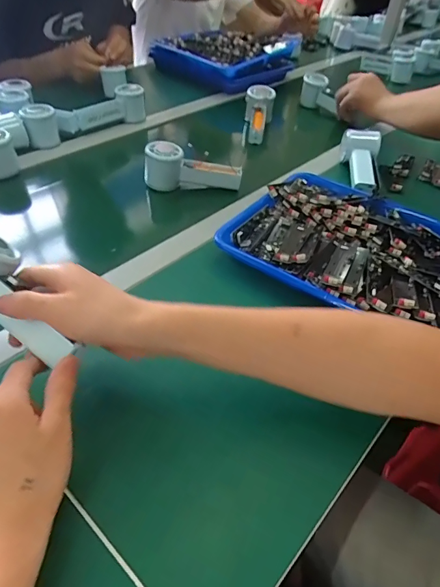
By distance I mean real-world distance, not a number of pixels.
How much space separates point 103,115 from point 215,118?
306 millimetres

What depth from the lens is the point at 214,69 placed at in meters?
0.943

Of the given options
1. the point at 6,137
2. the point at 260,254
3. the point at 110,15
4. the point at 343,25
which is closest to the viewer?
the point at 260,254

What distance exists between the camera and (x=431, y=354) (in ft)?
0.989

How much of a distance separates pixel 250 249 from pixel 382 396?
248 millimetres

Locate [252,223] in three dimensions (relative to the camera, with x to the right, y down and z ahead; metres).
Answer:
(0.044, -0.095, 0.546)

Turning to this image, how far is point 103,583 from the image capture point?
0.261m

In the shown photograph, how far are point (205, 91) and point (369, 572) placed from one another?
1061 millimetres

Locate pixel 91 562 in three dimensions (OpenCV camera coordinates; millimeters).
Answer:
(-86, 179, 267)

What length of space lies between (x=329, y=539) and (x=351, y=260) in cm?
34.4

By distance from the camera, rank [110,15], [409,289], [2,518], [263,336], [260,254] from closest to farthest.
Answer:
1. [2,518]
2. [263,336]
3. [409,289]
4. [260,254]
5. [110,15]

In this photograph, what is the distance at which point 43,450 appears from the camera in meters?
0.273

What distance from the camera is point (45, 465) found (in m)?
0.270

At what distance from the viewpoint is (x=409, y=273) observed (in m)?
0.478

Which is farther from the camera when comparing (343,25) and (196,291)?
(343,25)

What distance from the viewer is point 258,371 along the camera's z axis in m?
0.338

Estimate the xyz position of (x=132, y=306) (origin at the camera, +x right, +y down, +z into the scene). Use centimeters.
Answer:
(-7.0, 1.1, 32.1)

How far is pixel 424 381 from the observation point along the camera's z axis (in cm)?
30.7

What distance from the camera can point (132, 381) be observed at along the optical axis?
14.47 inches

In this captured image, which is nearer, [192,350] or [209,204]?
[192,350]

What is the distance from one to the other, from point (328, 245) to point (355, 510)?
1.094 ft

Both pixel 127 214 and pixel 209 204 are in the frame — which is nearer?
pixel 209 204

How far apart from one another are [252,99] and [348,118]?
21.1cm
